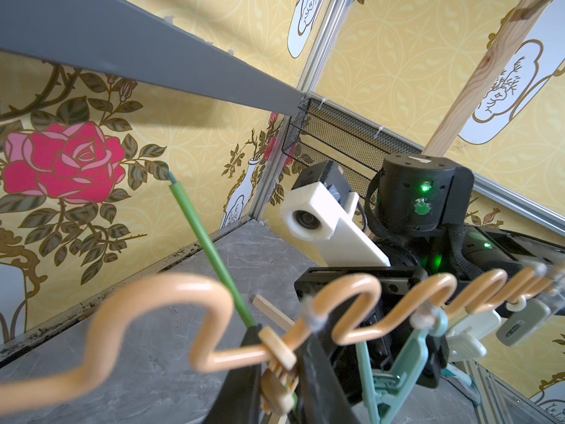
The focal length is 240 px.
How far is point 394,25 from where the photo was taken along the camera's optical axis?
58.3 cm

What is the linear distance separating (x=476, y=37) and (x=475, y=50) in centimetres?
2.5

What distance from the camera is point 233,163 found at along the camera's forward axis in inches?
23.37

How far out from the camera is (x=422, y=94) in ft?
1.959

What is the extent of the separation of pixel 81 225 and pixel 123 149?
0.385ft

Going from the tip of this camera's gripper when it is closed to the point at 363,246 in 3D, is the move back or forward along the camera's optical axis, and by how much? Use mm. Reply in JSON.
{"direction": "forward", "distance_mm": 67}

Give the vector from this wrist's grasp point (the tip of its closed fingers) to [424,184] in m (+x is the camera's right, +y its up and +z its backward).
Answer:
(0.104, 0.067, -0.075)

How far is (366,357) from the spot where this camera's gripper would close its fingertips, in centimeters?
5.9

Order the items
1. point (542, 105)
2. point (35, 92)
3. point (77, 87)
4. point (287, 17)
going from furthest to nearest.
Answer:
point (542, 105)
point (287, 17)
point (77, 87)
point (35, 92)

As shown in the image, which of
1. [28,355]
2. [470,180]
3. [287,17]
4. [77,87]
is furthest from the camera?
[287,17]

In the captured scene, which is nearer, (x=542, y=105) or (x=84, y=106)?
(x=84, y=106)

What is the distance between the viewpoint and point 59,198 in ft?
0.934

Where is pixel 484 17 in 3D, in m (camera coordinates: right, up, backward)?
(0.443, 0.399, -0.520)

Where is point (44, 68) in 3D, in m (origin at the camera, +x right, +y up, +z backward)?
(-0.228, 0.128, -0.215)

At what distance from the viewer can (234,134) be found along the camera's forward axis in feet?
1.765

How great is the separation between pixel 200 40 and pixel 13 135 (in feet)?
0.711

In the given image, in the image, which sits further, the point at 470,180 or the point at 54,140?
the point at 54,140

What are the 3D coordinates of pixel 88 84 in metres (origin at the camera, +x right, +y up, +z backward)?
(-0.215, 0.132, -0.252)

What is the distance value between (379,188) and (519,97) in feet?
1.948

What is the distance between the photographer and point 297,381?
75 mm

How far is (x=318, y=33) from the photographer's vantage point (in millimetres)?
624

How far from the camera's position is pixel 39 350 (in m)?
0.310

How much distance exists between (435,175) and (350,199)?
6.2 cm

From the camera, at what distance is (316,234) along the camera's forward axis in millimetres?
153

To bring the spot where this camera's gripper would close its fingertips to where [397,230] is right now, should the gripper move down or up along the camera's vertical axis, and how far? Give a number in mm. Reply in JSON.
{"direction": "up", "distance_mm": 35}

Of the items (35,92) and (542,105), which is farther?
(542,105)

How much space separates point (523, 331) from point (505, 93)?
598 millimetres
